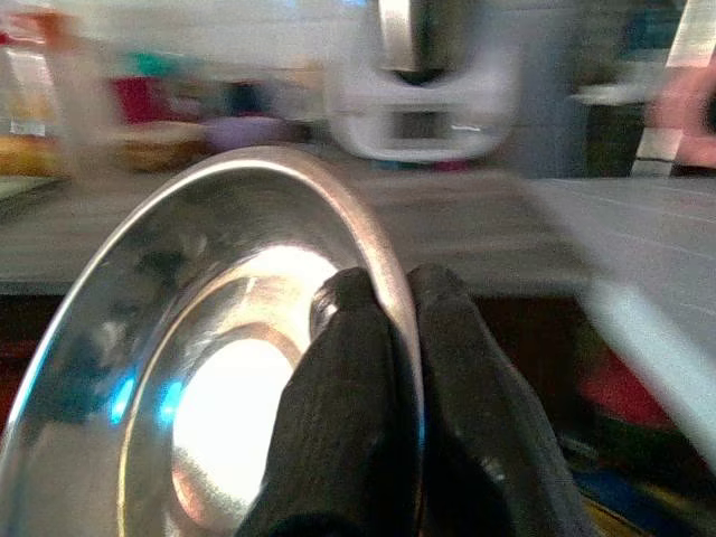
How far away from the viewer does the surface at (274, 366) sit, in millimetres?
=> 142 millimetres from the camera.
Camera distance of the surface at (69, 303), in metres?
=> The surface at (69, 303) sits about 0.161 metres away.
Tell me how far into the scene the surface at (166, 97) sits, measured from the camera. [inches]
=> I'd estimate 33.8 inches.
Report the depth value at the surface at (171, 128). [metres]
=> The camera is 0.806 metres from the surface at (171, 128).
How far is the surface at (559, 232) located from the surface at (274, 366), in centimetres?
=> My estimate is 39.3 centimetres.
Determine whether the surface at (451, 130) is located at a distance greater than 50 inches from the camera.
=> No
